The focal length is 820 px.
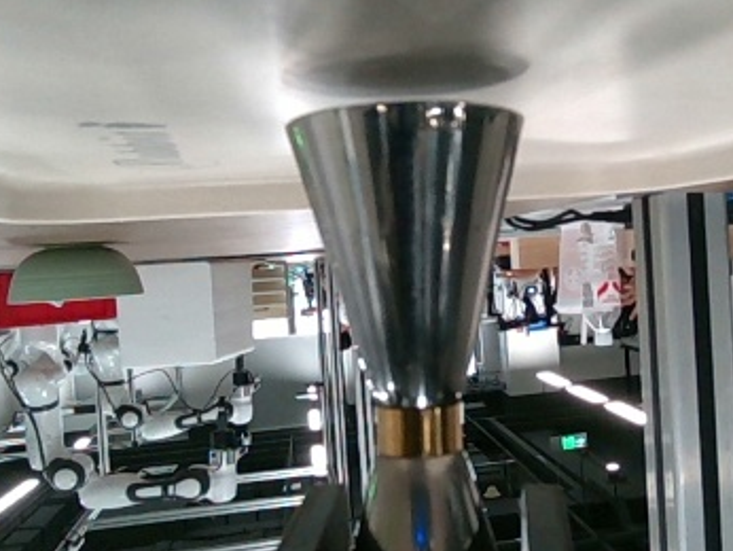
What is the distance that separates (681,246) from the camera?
1.361 ft

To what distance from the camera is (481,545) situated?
13.2cm

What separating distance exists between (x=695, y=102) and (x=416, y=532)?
0.12 meters

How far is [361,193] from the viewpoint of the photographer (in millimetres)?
121

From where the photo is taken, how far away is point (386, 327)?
12.7 centimetres

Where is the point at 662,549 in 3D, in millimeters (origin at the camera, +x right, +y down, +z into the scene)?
(161, 150, 431)

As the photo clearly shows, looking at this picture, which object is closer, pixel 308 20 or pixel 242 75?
pixel 308 20

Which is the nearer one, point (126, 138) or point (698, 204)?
point (126, 138)

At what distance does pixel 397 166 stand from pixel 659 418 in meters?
0.36

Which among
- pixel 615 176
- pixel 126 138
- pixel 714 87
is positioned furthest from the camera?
pixel 615 176

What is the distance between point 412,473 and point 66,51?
0.08 m

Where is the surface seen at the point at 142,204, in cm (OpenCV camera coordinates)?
(-7.1, -2.3, 27.9)

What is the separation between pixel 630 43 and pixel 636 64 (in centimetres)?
1.7

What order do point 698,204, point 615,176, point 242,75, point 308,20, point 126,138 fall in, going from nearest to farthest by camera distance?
point 308,20 → point 242,75 → point 126,138 → point 615,176 → point 698,204

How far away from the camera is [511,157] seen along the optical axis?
12.6 centimetres

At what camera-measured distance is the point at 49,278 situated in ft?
2.86

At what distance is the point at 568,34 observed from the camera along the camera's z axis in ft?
0.39

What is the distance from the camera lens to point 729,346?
1.366 ft

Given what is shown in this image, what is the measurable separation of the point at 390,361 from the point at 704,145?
17.0 centimetres

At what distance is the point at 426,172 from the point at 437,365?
3.1cm

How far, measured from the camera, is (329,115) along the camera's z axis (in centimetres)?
12.0

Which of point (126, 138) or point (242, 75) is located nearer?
point (242, 75)

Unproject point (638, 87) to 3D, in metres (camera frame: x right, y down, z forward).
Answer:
(0.055, -0.038, 0.159)
